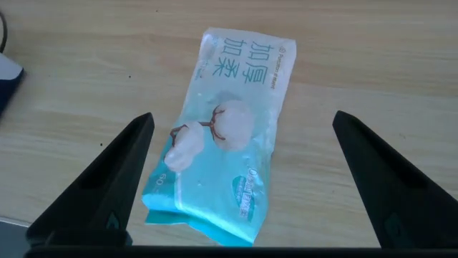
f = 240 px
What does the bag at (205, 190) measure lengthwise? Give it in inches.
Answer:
Looks like 8.2 in.
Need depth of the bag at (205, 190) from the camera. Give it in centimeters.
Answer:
Close to 19.2 cm.
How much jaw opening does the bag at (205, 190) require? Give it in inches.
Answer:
About 3.7 in.
